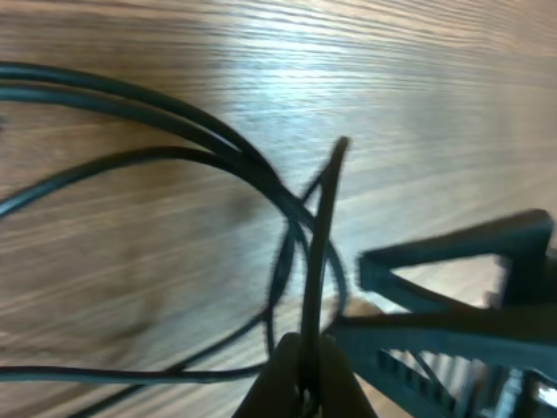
depth at the spot at (488, 236): 16 centimetres
depth at the spot at (483, 48): 28 centimetres
depth at the spot at (72, 24): 12 centimetres
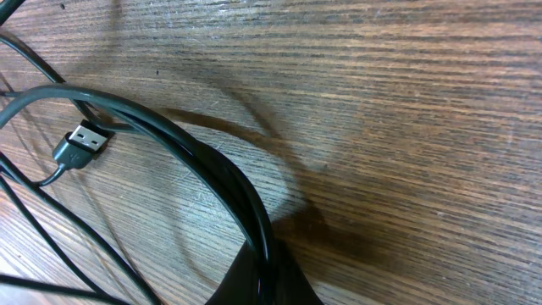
depth at the USB plug at (85, 137): 12 centimetres
depth at the spot at (135, 63): 10 centimetres
depth at the spot at (262, 277): 8 centimetres
